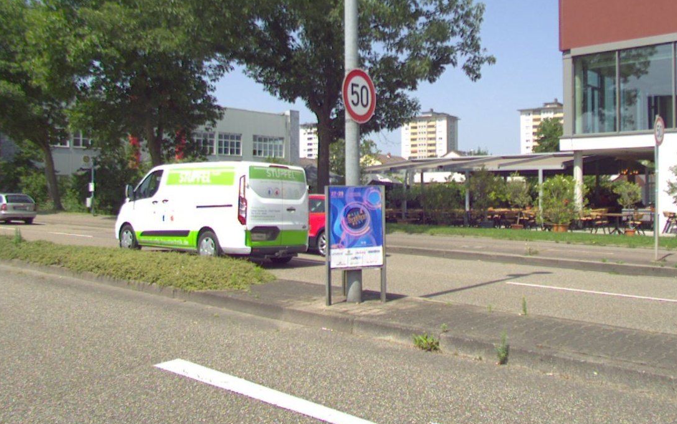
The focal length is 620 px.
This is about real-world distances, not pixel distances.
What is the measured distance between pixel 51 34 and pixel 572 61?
853 inches

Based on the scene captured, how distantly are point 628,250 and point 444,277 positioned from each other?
6.67 m

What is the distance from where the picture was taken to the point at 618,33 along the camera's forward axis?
2337cm

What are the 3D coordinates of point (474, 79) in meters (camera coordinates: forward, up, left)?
(22.30, 4.71, -5.01)

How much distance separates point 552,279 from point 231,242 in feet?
19.0

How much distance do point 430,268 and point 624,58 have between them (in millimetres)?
16103

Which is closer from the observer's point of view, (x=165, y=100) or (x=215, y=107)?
(x=165, y=100)

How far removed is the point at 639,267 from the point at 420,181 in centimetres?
1384

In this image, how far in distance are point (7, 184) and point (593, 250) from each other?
186ft

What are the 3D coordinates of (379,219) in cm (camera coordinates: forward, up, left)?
(678, -7, -45)

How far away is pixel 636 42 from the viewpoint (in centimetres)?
2285

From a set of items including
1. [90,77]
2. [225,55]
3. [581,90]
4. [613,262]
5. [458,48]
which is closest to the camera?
[613,262]

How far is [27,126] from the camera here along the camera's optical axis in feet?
126

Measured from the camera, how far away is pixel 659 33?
2237 cm

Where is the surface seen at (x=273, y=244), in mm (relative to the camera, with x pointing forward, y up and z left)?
(10430, -517, 1066)

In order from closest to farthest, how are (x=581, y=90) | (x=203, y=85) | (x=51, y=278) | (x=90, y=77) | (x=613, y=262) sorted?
1. (x=51, y=278)
2. (x=613, y=262)
3. (x=581, y=90)
4. (x=203, y=85)
5. (x=90, y=77)

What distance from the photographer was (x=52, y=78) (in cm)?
2866

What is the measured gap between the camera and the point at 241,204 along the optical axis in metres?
11.0

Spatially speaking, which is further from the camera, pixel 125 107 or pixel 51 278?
pixel 125 107

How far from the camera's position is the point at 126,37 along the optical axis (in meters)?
21.8

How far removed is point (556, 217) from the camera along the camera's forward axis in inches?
845

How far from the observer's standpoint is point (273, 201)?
1051 cm

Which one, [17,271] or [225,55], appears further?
[225,55]
